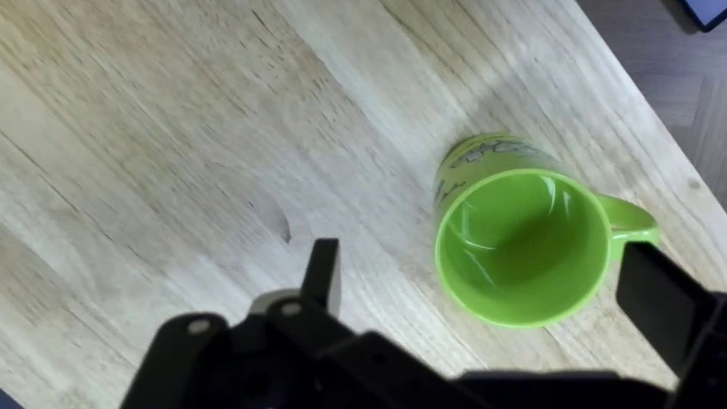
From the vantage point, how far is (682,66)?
944 mm

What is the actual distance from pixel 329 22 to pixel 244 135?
9.2 centimetres

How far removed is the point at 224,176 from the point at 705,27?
92.7cm

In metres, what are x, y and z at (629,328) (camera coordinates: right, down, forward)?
(0.187, 0.087, 0.361)

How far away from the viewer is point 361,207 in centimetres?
35.3

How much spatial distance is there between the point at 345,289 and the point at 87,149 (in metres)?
0.200

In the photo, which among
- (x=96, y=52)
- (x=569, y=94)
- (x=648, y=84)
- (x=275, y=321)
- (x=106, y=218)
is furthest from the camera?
(x=648, y=84)

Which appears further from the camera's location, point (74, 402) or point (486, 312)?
point (74, 402)

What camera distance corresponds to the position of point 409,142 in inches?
13.22

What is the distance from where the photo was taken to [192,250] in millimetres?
378

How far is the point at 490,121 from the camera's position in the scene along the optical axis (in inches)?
12.83

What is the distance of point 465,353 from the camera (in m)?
0.381

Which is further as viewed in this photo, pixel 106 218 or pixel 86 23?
pixel 106 218

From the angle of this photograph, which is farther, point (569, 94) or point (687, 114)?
point (687, 114)

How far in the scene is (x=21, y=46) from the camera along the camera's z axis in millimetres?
344

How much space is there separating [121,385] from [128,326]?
2.24 inches

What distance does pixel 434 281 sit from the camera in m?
0.365

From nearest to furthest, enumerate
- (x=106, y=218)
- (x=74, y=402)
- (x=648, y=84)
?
(x=106, y=218), (x=74, y=402), (x=648, y=84)

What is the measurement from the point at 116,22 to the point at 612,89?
31.0 centimetres

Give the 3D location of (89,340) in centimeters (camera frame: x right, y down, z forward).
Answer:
(-21.0, 10.5, 41.3)

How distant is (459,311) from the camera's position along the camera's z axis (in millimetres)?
371

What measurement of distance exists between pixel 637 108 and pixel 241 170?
257 millimetres

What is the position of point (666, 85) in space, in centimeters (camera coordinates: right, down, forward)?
(57.1, -22.5, 95.7)
